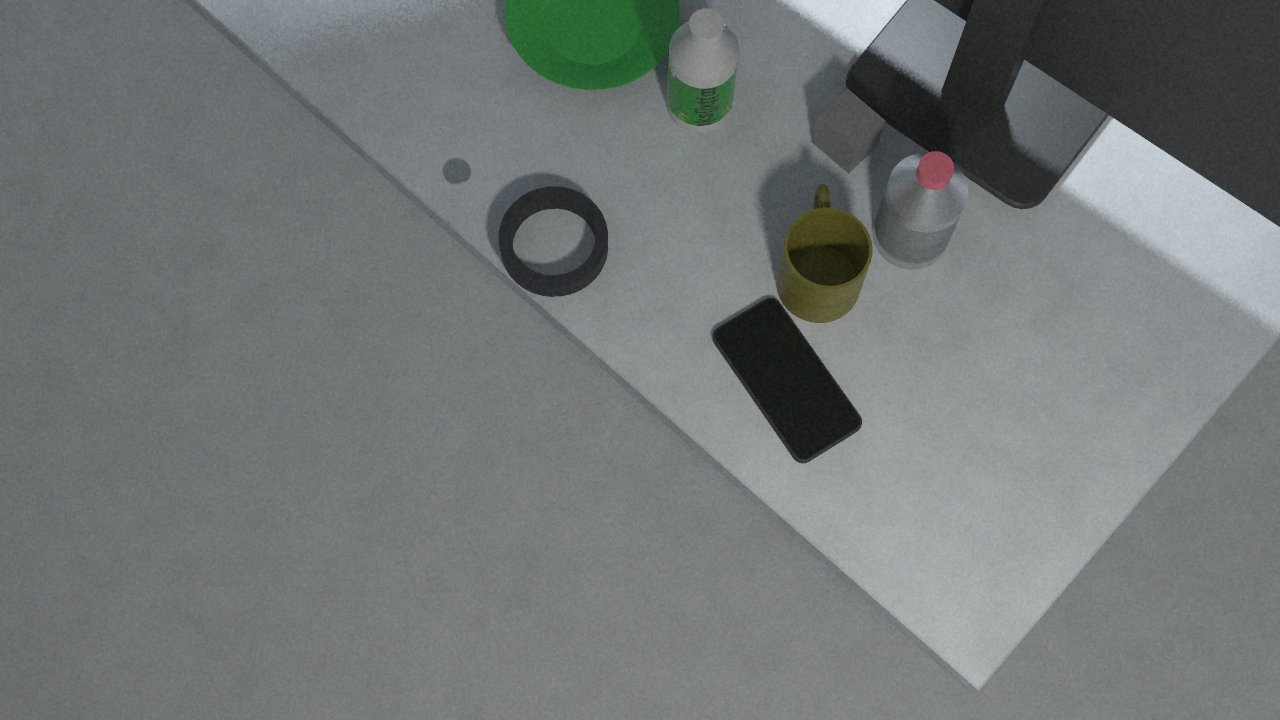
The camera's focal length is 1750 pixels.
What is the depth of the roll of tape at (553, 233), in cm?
165.4
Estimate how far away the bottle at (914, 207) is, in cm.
150.3
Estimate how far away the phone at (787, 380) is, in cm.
157.7
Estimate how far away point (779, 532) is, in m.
2.191
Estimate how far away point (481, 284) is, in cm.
229.9
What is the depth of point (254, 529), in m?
2.186
